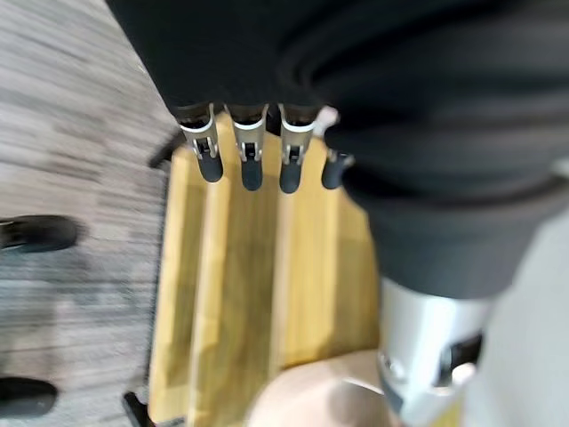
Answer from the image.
**So how far away from us is pixel 72,352 in this picture, in centimetres? Tell me briefly.**
About 51.2 centimeters from the camera.

**How far apart, point to point, are pixel 88,61 and pixel 392,160, in centimetres? Tell me briefly.**
Estimated: 74.8 centimeters.

**What's the depth of pixel 362,189 in this frame, in centimetres? Tell me briefly.**
Roughly 7.4 centimeters.

**How far does pixel 392,160 lie from the point of view of this shot, in centimetres? Tell me briefly.**
Somewhere near 6.0 centimeters.

**Estimate how far from the lens pixel 129,243 is. (in centimetres) Tell me briefly.**
58.4 centimeters, roughly.

